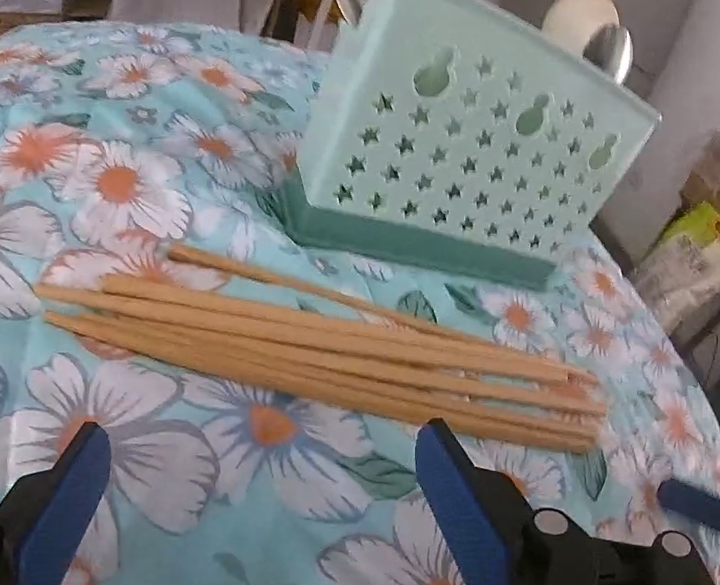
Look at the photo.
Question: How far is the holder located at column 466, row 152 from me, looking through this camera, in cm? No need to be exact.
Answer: 22 centimeters.

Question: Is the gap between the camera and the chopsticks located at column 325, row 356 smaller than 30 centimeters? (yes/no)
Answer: Yes.

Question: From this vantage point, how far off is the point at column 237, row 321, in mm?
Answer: 166 millimeters.

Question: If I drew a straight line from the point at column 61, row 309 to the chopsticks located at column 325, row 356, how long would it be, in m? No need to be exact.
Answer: 0.10 meters.

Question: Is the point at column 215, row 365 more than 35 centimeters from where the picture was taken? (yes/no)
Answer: No.

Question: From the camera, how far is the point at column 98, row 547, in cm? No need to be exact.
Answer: 10 centimeters.

